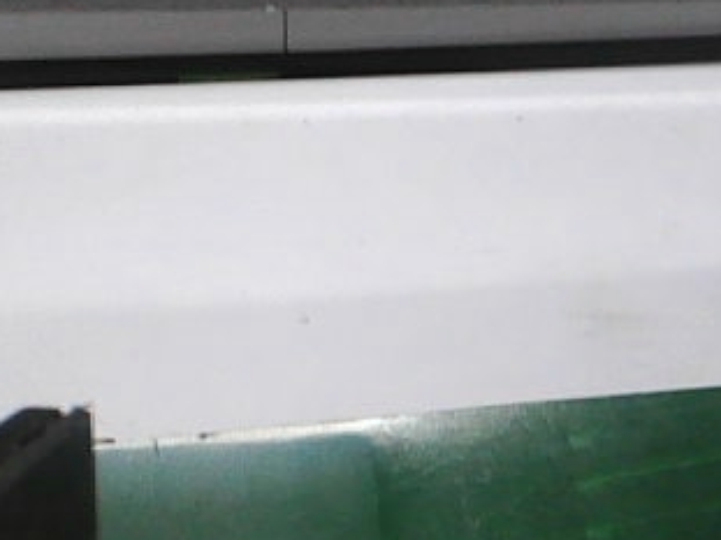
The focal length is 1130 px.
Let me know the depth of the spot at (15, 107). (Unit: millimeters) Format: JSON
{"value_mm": 484}
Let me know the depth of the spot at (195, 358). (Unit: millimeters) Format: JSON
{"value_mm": 436}
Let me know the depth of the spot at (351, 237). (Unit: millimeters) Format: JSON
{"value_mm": 464}
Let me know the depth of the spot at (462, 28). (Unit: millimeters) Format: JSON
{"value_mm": 485}
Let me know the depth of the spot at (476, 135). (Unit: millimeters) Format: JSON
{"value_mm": 491}
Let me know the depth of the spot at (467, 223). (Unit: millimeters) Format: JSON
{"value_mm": 470}
